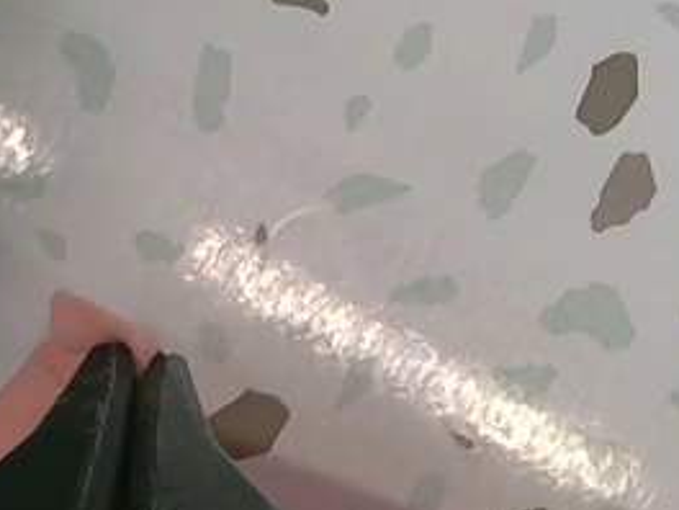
the spot at pixel 248,387 z-depth: 22.3 cm
distance from camera to the spot at pixel 255,230: 22.3 cm
range to the spot at pixel 39,269: 21.3 cm
the spot at pixel 335,300 camera range: 22.7 cm
depth reading for the spot at pixel 561,78: 23.7 cm
Euclidean distance the spot at pixel 189,323 to the spot at pixel 608,55: 11.4 cm
depth reading for the spot at pixel 608,55: 24.0 cm
the spot at pixel 189,323 depth value: 22.0 cm
